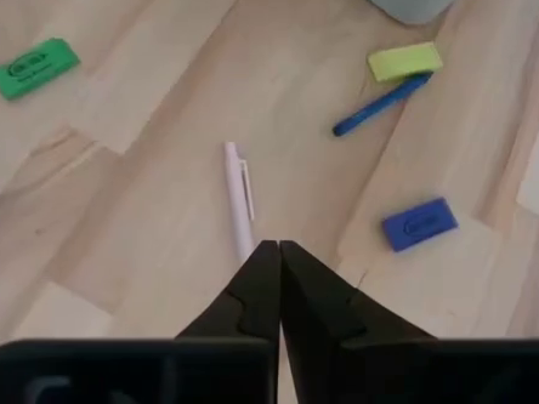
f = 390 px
**After flipping this image so left swaps with right, is the blue eraser on the right or left?**
Left

**Would you need to subtract from the blue eraser's x-coordinate to reach the centre's x?**
Yes

